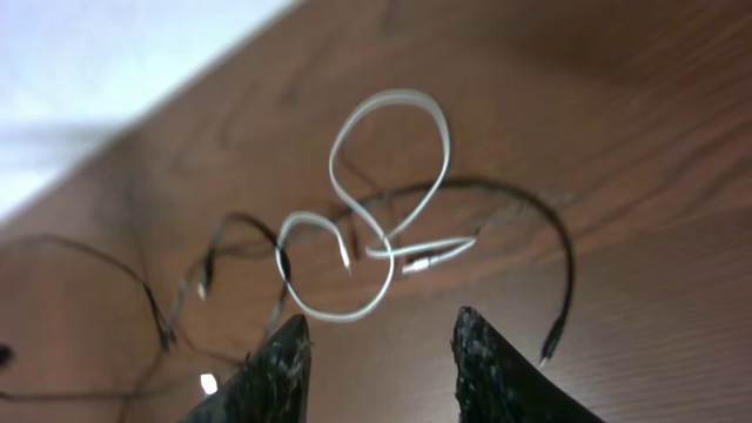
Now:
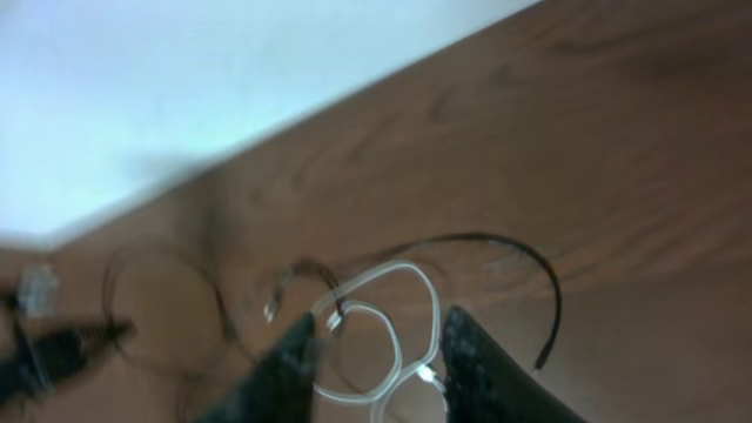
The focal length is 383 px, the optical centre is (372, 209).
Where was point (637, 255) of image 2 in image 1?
[688, 189]
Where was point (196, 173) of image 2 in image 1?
[108, 142]
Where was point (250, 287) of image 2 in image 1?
[183, 277]
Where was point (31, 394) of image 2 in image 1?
out of view
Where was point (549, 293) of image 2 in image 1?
[558, 256]
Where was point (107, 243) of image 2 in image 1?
[21, 239]
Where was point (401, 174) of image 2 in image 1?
[351, 112]
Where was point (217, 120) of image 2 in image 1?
[105, 65]
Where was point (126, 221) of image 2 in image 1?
[38, 210]
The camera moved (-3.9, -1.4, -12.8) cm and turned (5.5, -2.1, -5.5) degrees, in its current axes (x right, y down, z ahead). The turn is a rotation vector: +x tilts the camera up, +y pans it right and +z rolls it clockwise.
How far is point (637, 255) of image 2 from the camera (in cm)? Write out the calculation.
In image 1: (688, 189)
Lens distortion: small
With the camera's turn undone = (688, 189) rotated by (-5.5, 2.1, 5.5) degrees = (712, 258)
Shift in x = 712 - 637 = 75 px
Pixels from centre = 712 - 372 = 340 px
Depth = (focal length * move right - pixels from centre * move ahead) / shift = (383 * (-3.9) - 340 * (-12.8)) / 75 = (-1493.7 - (-4352)) / 75 = 2858.3 / 75 = 38.1 cm
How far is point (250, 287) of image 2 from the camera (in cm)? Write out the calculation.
In image 1: (183, 277)
Lens distortion: small
With the camera's turn undone = (183, 277) rotated by (-5.5, 2.1, 5.5) degrees = (189, 296)
Shift in x = 189 - 250 = -61 px
Pixels from centre = 189 - 372 = -183 px
Depth = (focal length * move right - pixels from centre * move ahead) / shift = (383 * (-3.9) - (-183) * (-12.8)) / (-61) = (-1493.7 - 2342.4) / (-61) = -3836.1 / (-61) = 62.9 cm
